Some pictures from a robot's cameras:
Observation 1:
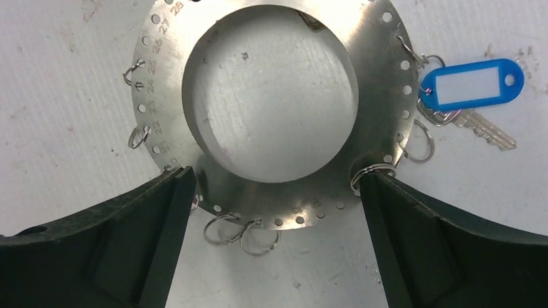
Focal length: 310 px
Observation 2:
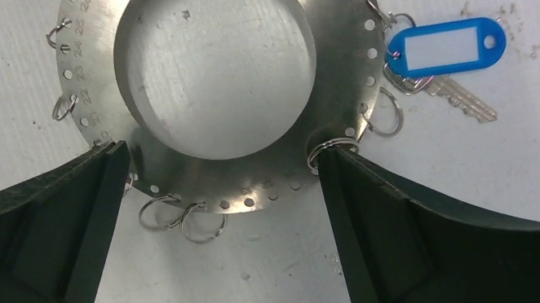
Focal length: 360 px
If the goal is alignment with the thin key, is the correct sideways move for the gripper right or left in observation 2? right
